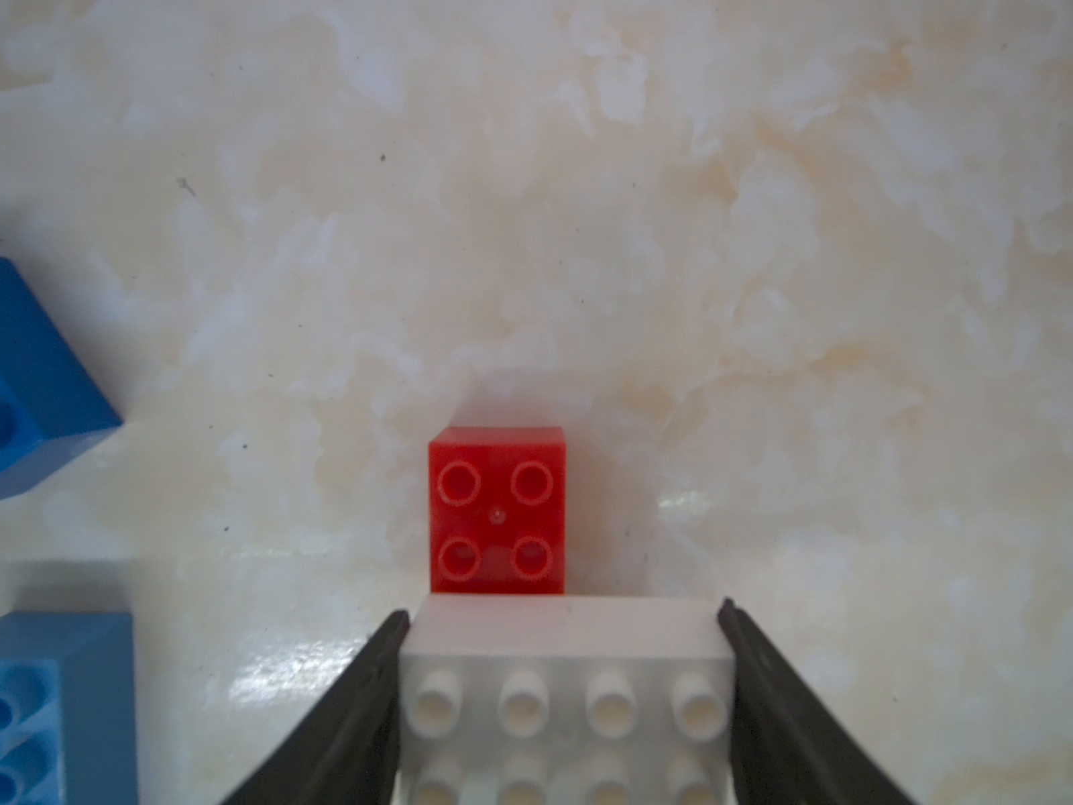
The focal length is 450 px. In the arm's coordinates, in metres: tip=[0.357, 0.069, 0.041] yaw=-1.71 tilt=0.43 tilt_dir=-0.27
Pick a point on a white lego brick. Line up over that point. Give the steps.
White lego brick: pixel (568, 697)
Spot straight below the gripper: (568, 647)
Gap right in the image ≈ -0.002 m
Gap up in the image ≈ 0.004 m
Image right, in the arm's axes = (cos(yaw), sin(yaw)) = (cos(-1.71), sin(-1.71)) = (-0.139, -0.990)
Image up, in the arm's axes = (-sin(yaw), cos(yaw)) = (0.990, -0.139)
Move = gap right * image right + gap up * image up = -0.002 * (-0.139, -0.990) + 0.004 * (0.990, -0.139) = (0.004, 0.001) m
Target = tip + move = (0.357, 0.069) + (0.004, 0.001) = (0.361, 0.070) m
Distance to move = sqrt(0.004^2 + 0.001^2) = 0.004 m
Lined up before moving (within 0.02 m)? 0.004 < 0.02, so yes
